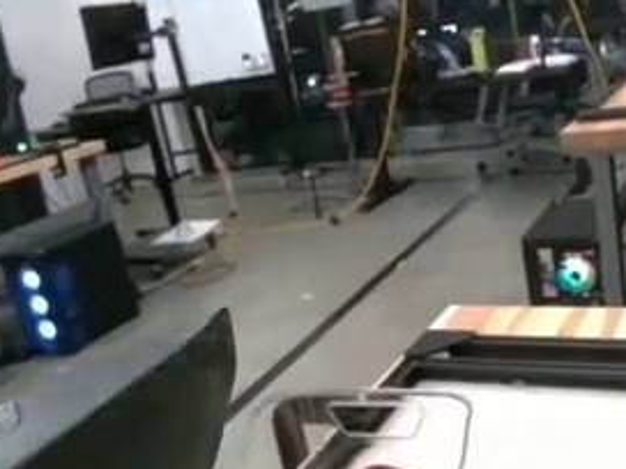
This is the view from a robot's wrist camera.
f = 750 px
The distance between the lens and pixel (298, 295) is 3409 millimeters.
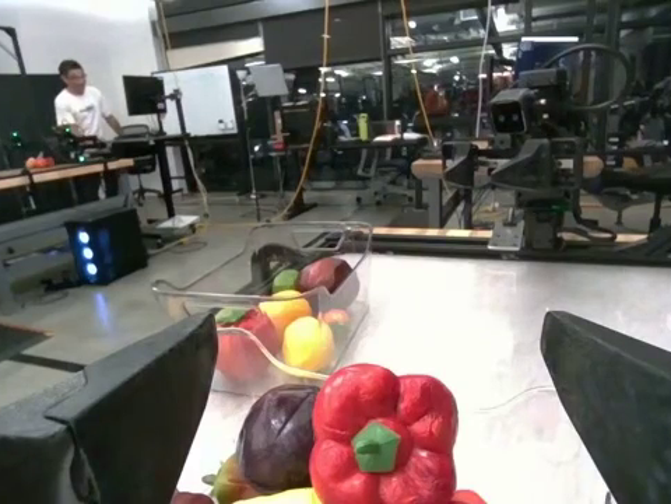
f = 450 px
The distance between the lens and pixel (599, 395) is 86 millimeters.
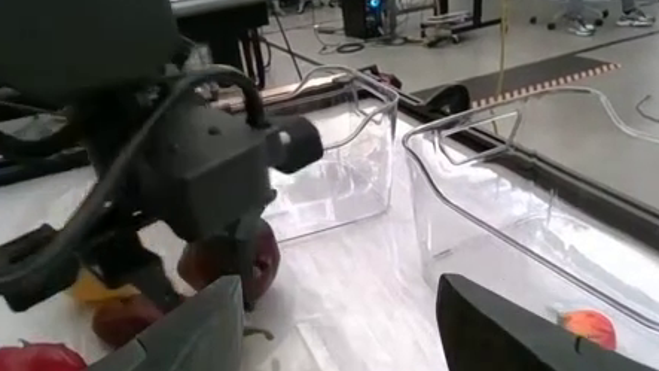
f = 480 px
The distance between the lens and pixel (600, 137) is 2563 millimeters.
